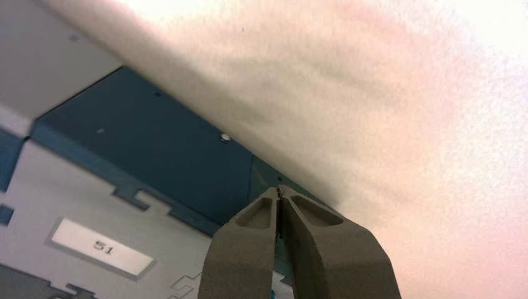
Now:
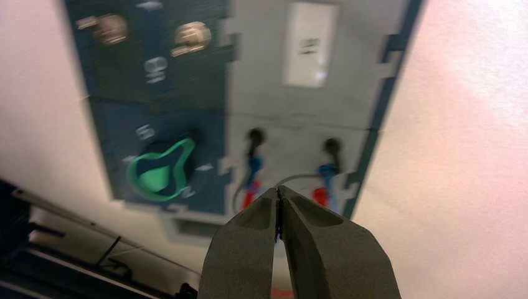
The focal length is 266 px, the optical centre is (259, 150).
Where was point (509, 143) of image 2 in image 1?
[421, 250]
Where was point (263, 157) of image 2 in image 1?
out of view
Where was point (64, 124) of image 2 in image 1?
out of view
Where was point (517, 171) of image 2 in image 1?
[435, 268]
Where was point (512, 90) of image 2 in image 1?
[409, 215]
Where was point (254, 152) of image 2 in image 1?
out of view
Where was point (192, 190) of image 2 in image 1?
out of view
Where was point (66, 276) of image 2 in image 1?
out of view
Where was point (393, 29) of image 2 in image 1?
hidden
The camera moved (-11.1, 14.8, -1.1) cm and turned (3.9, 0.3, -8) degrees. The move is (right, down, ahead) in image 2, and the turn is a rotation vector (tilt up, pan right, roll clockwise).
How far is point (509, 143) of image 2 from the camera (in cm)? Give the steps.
Same point in image 1: (421, 250)
Lens distortion: small
With the camera's turn undone = (421, 250) rotated by (-3.9, -0.3, 8) degrees = (407, 293)
Shift in y = 293 - 143 = 150 px
Pixels from centre = 293 - 150 = 143 px
Depth = (focal length * move down - pixels from centre * move ahead) / shift = (266 * 14.8 - 143 * (-1.1)) / 150 = (3936.8 - (-157.3)) / 150 = 4094.1 / 150 = 27.3 cm
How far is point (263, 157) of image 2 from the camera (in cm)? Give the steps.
Same point in image 1: out of view, so can't triangulate
Depth by eye: about 20.9 cm
